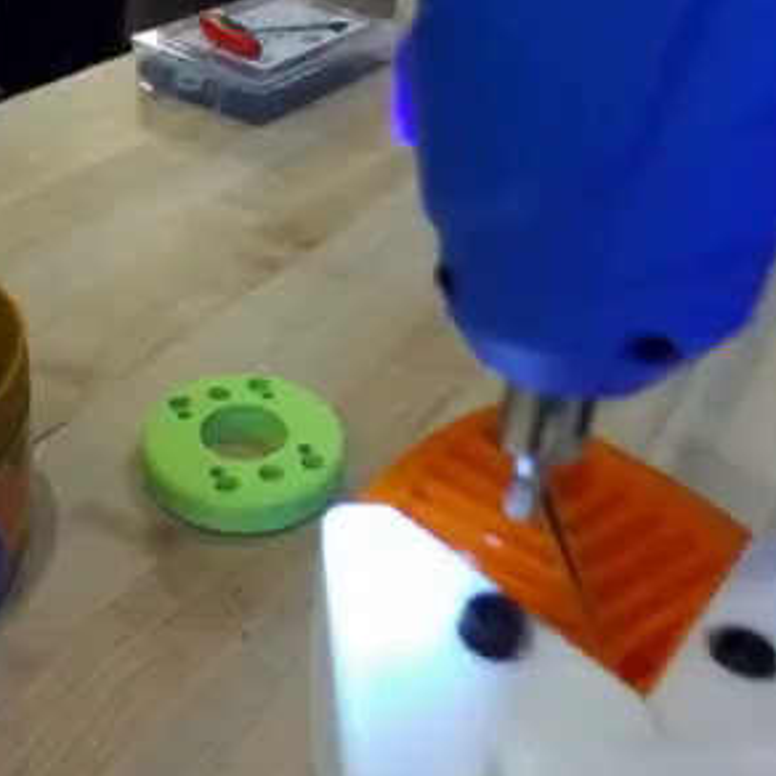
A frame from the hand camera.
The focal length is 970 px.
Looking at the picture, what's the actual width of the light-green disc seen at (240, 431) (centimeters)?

About 8.4cm, judging by the image.

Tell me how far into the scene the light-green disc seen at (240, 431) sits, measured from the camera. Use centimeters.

The depth is 43.7cm.

